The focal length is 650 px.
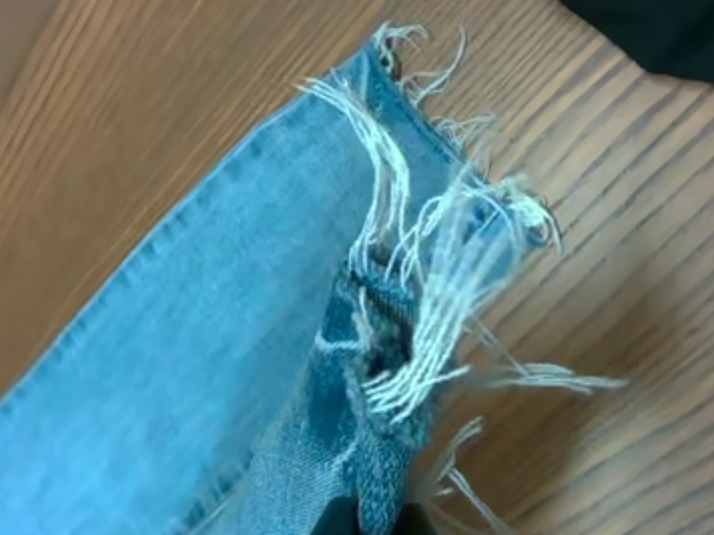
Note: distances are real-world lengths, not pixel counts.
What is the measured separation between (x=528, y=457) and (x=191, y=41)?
0.266 m

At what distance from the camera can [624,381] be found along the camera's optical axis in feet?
0.820

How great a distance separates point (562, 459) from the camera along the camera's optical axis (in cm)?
26.1

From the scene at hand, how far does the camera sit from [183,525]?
355 millimetres

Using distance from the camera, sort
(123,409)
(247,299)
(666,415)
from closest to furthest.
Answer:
(666,415) → (247,299) → (123,409)

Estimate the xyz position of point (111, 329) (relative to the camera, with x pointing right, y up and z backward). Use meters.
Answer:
(-0.142, -0.036, -0.378)

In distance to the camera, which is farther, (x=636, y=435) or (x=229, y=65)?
(x=229, y=65)

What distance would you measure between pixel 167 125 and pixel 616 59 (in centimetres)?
22.7

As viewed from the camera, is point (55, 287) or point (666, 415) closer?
point (666, 415)

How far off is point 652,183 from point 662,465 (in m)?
0.109

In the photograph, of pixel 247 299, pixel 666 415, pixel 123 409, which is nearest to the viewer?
pixel 666 415

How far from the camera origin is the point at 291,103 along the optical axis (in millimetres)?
319

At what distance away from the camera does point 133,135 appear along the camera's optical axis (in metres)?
0.367

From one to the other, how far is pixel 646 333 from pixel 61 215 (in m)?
0.330

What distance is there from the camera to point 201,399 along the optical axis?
1.142 feet

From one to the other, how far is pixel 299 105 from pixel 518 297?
139 mm

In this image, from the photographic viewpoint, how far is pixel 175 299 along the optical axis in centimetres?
35.5

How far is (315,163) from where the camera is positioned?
12.31 inches

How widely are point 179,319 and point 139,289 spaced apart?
0.107ft

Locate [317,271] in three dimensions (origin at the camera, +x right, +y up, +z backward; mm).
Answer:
(-18, -2, -313)

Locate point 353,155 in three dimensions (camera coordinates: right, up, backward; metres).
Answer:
(-0.001, 0.052, -0.303)

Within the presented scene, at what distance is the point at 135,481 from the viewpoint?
1.220ft

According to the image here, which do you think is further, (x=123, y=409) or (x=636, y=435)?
(x=123, y=409)
